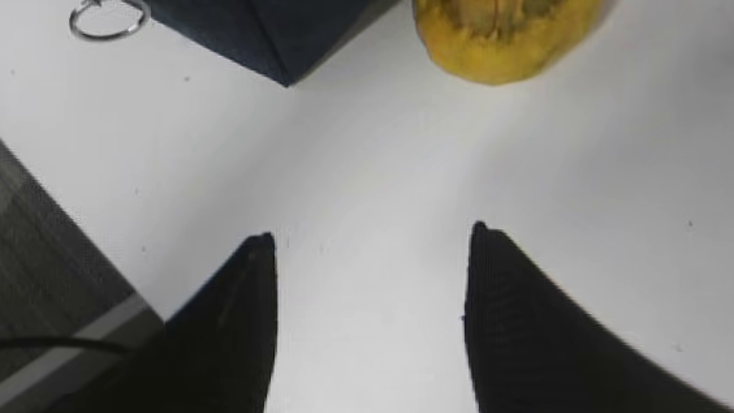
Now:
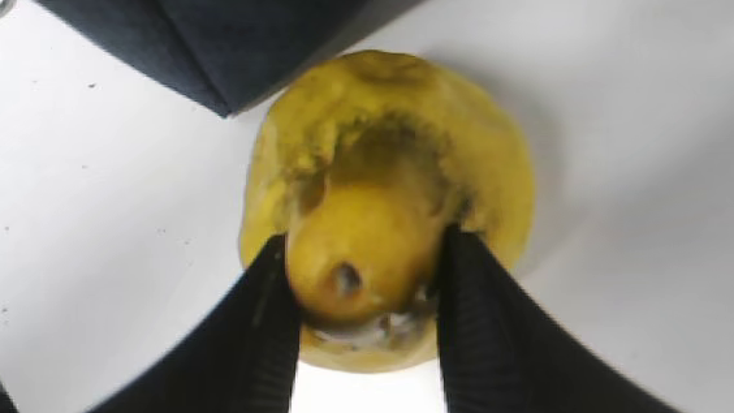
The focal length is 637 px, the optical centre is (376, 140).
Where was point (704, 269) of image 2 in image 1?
[623, 134]
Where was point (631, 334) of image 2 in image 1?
[583, 183]
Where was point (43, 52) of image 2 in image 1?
[138, 61]
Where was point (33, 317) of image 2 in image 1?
[163, 251]
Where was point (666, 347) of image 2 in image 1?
[606, 187]
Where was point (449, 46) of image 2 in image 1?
hidden
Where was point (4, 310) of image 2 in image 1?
[140, 251]
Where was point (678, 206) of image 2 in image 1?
[602, 97]
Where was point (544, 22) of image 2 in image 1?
out of view
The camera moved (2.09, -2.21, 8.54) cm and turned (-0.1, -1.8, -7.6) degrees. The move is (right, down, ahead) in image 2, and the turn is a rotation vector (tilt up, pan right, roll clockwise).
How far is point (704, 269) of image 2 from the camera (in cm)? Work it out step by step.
In image 1: (623, 134)
Lens distortion: small
Without the rotation = (623, 134) rotated by (0.1, 1.8, 7.6) degrees = (645, 167)
Shift in y = 167 - 269 = -102 px
Pixels from centre = 167 - 140 = 27 px
Depth = (focal length * move down - pixels from centre * move ahead) / shift = (637 * (-2.21) - 27 * 8.54) / (-102) = (-1407.77 - 230.58) / (-102) = -1638.35 / (-102) = 16.1 cm
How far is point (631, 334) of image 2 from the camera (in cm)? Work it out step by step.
In image 1: (583, 183)
Lens distortion: small
Without the rotation = (583, 183) rotated by (0.1, 1.8, 7.6) degrees = (598, 211)
Shift in y = 211 - 334 = -123 px
Pixels from centre = 211 - 140 = 71 px
Depth = (focal length * move down - pixels from centre * move ahead) / shift = (637 * (-2.21) - 71 * 8.54) / (-123) = (-1407.77 - 606.34) / (-123) = -2014.11 / (-123) = 16.4 cm
